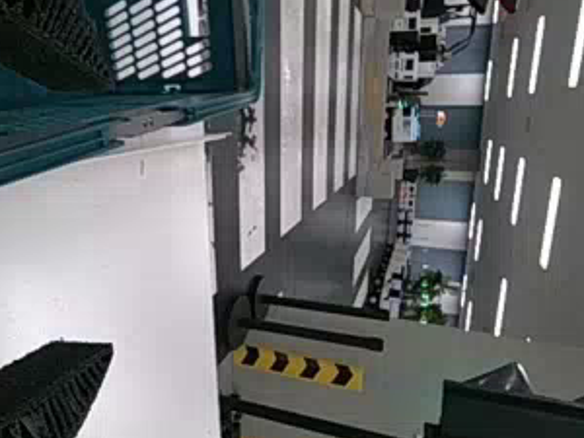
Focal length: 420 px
Q: Distance of point x=339, y=63 from the lens?
[a] 853 cm [b] 260 cm [c] 471 cm
A: c
Q: Estimate, in the real 3D scene, the distance from point x=561, y=71 to point x=320, y=69.
[a] 405 cm [b] 635 cm [c] 165 cm [d] 259 cm
A: a
Q: For this image, determine the depth of point x=281, y=61.
[a] 433 cm [b] 202 cm [c] 296 cm
A: c
Q: What distance is point x=248, y=133 from the camera at?
[a] 378 cm [b] 255 cm [c] 560 cm
A: b
Q: Tell me the distance from the viewpoint to point x=320, y=69.
[a] 106 cm [b] 206 cm [c] 397 cm [d] 767 cm
A: c
Q: What's the length of the vector from point x=248, y=133 to point x=302, y=16?
[a] 33 cm [b] 286 cm [c] 67 cm [d] 139 cm
A: d
